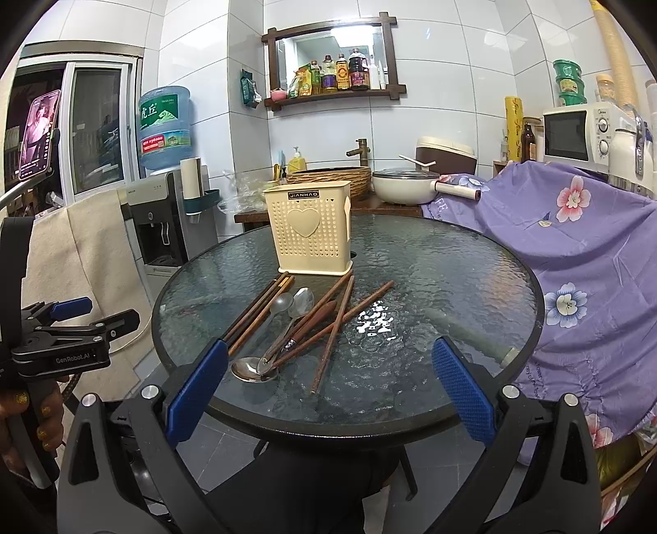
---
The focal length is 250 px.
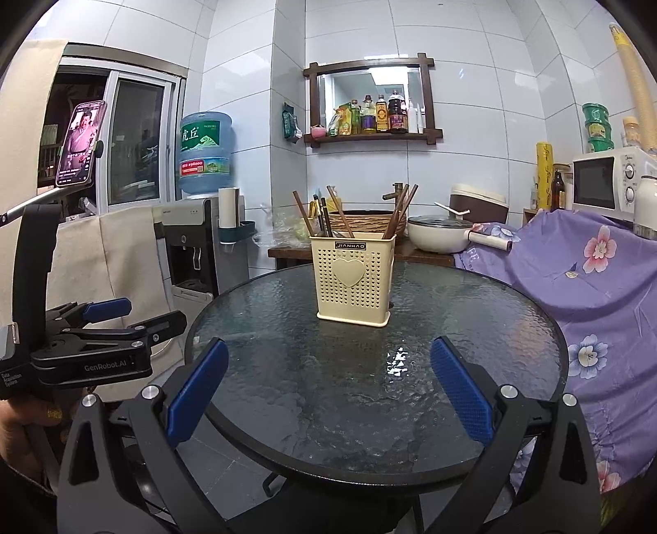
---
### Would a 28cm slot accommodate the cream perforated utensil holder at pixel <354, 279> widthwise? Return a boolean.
True

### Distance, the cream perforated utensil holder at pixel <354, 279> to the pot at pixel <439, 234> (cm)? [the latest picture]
60.8cm

